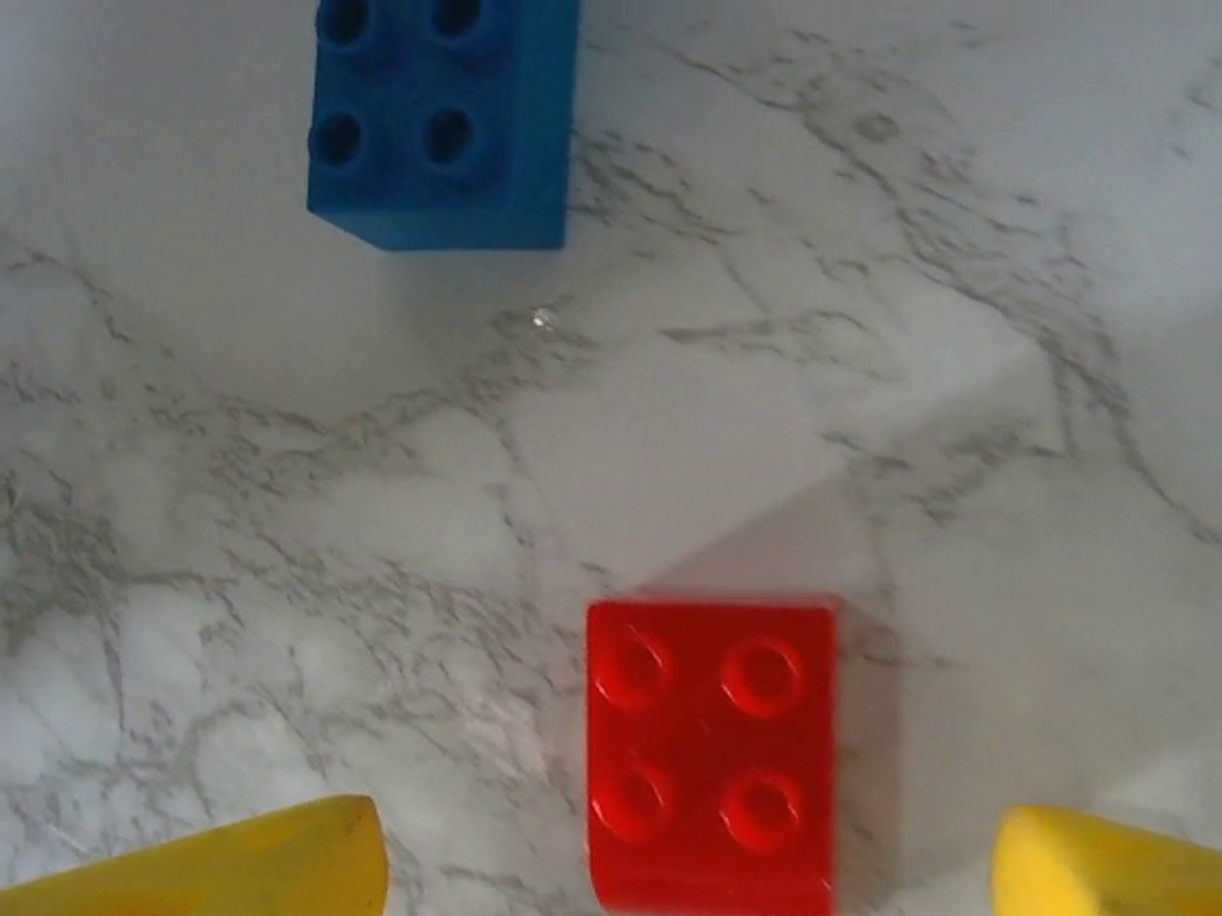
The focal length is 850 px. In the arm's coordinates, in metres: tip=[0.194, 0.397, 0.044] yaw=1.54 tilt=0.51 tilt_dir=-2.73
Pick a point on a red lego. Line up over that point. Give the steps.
Red lego: pixel (711, 765)
Where the gripper would land: (706, 822)
Error right in the picture ≈ 0.001 m
Error up in the picture ≈ 0.007 m
Picture right, in the arm's axes = (cos(yaw), sin(yaw)) = (cos(1.54), sin(1.54)) = (0.031, 1.000)
Picture up, in the arm's axes = (-sin(yaw), cos(yaw)) = (-1.000, 0.031)
Move = error right * picture right + error up * picture up = 0.001 * (0.031, 1.000) + 0.007 * (-1.000, 0.031) = (-0.007, 0.001) m
New position = tip + move = (0.194, 0.397) + (-0.007, 0.001) = (0.187, 0.398) m
Distance to move = sqrt((-0.007)^2 + 0.001^2) = 0.007 m
Lined up already (within 0.02 m)? 0.007 < 0.02, so yes
